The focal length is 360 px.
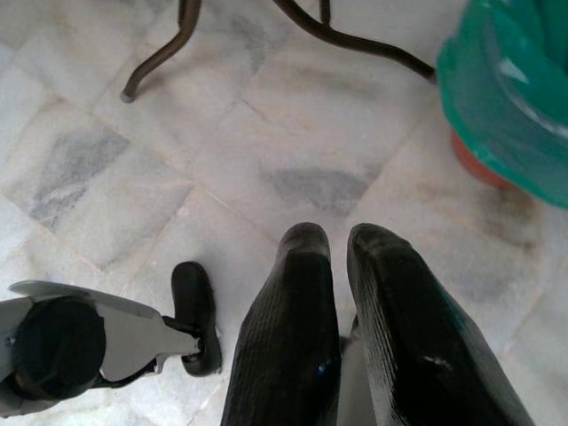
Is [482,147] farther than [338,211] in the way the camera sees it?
No

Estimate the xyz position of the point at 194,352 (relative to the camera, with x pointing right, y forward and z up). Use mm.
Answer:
(-144, 577, -230)

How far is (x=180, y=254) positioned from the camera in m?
0.682

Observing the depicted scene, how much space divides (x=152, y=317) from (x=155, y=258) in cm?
26.8

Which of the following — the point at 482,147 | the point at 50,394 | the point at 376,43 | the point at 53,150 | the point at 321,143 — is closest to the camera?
the point at 50,394

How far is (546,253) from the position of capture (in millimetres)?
599

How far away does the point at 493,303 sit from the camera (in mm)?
597

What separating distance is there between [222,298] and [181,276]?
0.276ft

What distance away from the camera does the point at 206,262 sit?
0.671 m

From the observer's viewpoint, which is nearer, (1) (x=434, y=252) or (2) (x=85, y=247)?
(1) (x=434, y=252)

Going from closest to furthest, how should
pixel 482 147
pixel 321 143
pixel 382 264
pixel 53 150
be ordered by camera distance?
pixel 382 264 → pixel 482 147 → pixel 321 143 → pixel 53 150

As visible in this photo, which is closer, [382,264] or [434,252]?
[382,264]

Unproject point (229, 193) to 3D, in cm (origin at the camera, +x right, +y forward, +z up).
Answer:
(-10.6, 69.3, 3.4)

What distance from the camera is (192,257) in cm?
67.7

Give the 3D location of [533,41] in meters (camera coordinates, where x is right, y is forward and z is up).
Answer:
(0.276, 0.394, 0.187)

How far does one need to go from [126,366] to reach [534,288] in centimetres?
62.1

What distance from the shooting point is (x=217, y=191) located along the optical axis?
697 mm

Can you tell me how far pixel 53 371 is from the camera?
282mm

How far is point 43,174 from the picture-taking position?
2.549 feet

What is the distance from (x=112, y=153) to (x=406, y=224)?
24.11 inches

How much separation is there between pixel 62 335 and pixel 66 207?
1.763ft

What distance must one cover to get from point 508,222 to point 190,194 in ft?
1.912

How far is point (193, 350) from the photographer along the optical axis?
0.552 m
